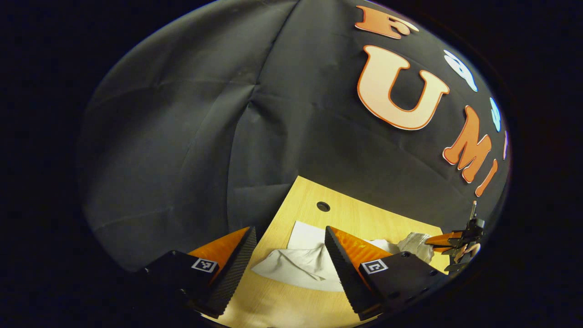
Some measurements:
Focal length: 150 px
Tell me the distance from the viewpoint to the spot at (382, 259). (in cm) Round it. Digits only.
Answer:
6
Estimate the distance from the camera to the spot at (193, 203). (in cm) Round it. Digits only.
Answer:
40
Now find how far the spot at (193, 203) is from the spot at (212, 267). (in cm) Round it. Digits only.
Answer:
45
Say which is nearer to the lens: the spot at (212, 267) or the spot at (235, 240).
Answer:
spot at (212, 267)
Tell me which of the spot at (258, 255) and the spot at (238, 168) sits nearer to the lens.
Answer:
spot at (258, 255)
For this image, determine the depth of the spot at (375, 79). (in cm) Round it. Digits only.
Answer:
33
